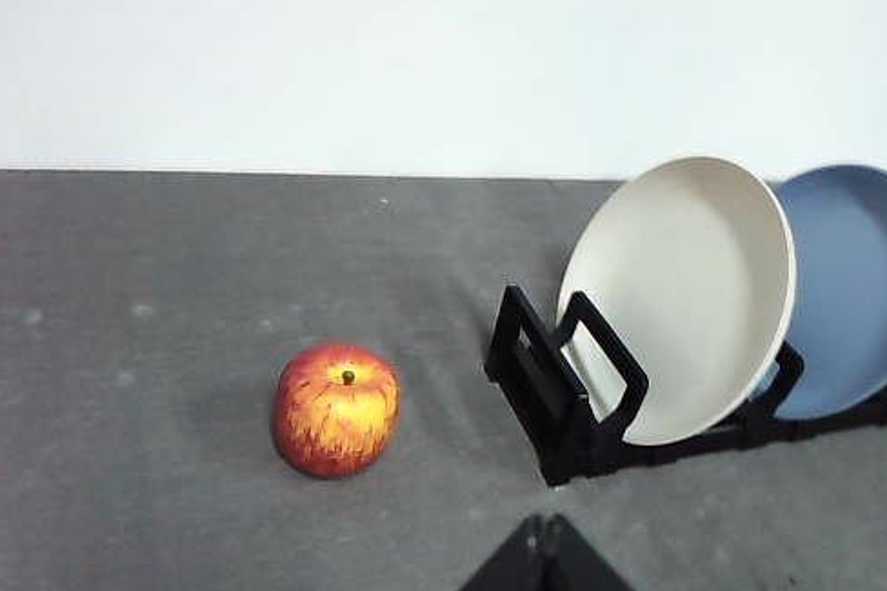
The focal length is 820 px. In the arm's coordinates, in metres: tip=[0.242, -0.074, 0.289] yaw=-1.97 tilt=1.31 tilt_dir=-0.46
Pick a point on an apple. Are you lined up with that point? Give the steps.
Apple: at (338, 393)
Going straight down, the gripper lands: below the image
Error right in the image: about -0.073 m
Error up in the image: about 0.276 m
Image right, in the arm's axes = (cos(yaw), sin(yaw)) = (cos(-1.97), sin(-1.97)) = (-0.389, -0.921)
Image up, in the arm's axes = (-sin(yaw), cos(yaw)) = (0.921, -0.389)
Move = error right * image right + error up * image up = -0.073 * (-0.389, -0.921) + 0.276 * (0.921, -0.389) = (0.283, -0.040) m
Goal = tip + move = (0.242, -0.074) + (0.283, -0.040) = (0.525, -0.114) m
Distance to move = sqrt(0.283^2 + (-0.040)^2) = 0.286 m
Lined up (within 0.02 m)? 0.286 >= 0.02, so no
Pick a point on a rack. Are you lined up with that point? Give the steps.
Rack: at (544, 391)
Going straight down, the gripper lands: below the image
Error right in the image: about 0.050 m
Error up in the image: about 0.344 m
Image right, in the arm's axes = (cos(yaw), sin(yaw)) = (cos(-1.97), sin(-1.97)) = (-0.389, -0.921)
Image up, in the arm's axes = (-sin(yaw), cos(yaw)) = (0.921, -0.389)
Move = error right * image right + error up * image up = 0.050 * (-0.389, -0.921) + 0.344 * (0.921, -0.389) = (0.297, -0.180) m
Goal = tip + move = (0.242, -0.074) + (0.297, -0.180) = (0.539, -0.254) m
Distance to move = sqrt(0.297^2 + (-0.180)^2) = 0.347 m
Lined up (within 0.02 m)? 0.347 >= 0.02, so no
